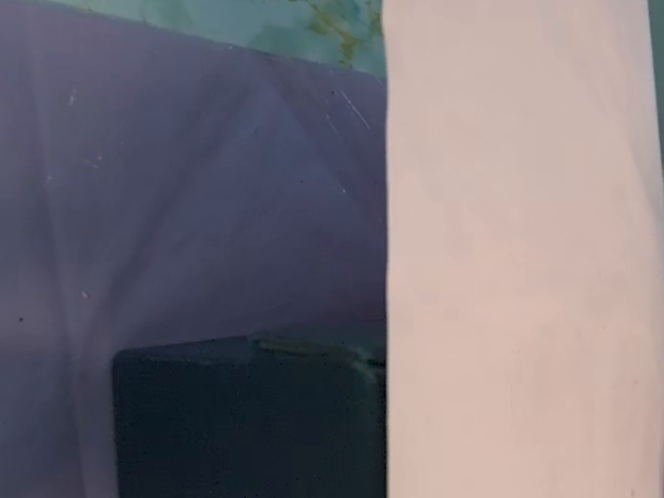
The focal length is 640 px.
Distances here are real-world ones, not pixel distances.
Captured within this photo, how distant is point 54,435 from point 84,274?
3.1cm

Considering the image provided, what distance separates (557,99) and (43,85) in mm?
103

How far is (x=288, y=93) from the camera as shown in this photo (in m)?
0.182

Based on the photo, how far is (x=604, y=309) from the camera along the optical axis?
0.143 m

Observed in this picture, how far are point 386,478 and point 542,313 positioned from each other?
0.052 m

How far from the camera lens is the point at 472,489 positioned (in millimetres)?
94

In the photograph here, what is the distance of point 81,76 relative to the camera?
13.8 cm

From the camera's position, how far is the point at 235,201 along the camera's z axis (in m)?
0.165

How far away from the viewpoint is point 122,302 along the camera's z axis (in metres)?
0.139

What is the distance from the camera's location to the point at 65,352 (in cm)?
12.9

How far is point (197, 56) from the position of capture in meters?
0.160

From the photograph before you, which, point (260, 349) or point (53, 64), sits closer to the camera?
point (260, 349)

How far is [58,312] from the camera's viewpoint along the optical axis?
129 mm

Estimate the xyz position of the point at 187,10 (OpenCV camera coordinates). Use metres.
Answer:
(-0.034, -0.053, 0.160)

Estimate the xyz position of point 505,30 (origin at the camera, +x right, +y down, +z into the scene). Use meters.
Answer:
(0.031, -0.036, 0.118)

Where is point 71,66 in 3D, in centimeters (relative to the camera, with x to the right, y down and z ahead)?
(-5.3, -3.5, 13.6)

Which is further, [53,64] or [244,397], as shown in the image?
[53,64]

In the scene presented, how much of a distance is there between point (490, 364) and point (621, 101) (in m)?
0.099
